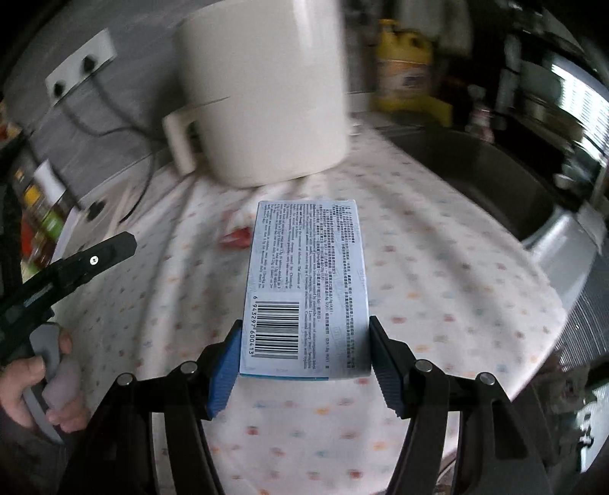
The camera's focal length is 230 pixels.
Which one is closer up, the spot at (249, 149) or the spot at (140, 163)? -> The spot at (249, 149).
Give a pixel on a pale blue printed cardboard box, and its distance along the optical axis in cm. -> (306, 289), 12 centimeters
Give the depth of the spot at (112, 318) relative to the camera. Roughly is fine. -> 21 centimeters.
